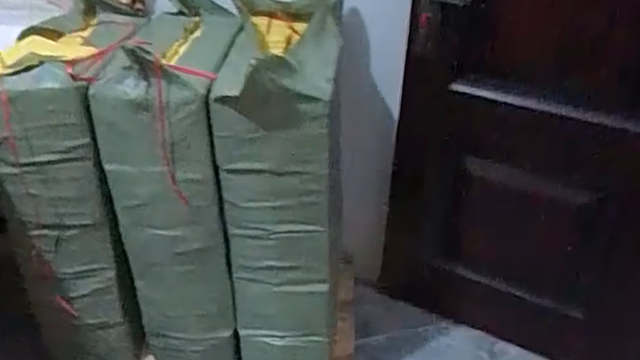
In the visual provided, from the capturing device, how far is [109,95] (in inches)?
47.00

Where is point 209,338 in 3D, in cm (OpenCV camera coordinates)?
(-26.9, 38.8, 144.2)

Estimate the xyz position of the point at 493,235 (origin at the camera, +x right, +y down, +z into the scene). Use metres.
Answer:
(0.479, 0.154, 1.673)

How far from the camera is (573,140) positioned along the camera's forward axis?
1.42 meters

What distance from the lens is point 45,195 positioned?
1257 millimetres

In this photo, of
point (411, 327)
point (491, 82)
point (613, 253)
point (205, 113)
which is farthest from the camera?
point (411, 327)

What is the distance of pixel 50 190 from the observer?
1243 millimetres

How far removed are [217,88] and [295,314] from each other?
0.56 metres

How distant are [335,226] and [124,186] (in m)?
0.45

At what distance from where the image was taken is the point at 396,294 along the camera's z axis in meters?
1.83

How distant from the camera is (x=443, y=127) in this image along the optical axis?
62.10 inches

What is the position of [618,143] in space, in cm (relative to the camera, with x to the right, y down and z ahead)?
(67.9, -8.3, 138.6)

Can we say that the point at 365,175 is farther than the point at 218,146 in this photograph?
Yes

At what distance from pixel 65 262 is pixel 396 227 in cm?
94.2

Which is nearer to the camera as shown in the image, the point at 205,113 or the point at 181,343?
the point at 205,113

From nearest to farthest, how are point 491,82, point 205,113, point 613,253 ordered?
point 205,113
point 491,82
point 613,253

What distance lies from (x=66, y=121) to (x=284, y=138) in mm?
462

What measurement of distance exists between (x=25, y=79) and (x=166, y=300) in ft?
1.89

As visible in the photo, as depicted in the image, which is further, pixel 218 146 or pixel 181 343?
pixel 181 343

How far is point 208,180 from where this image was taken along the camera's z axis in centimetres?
124.5

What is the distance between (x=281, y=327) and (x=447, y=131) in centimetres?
66.3

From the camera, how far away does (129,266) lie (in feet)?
4.38

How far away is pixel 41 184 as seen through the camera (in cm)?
122.6
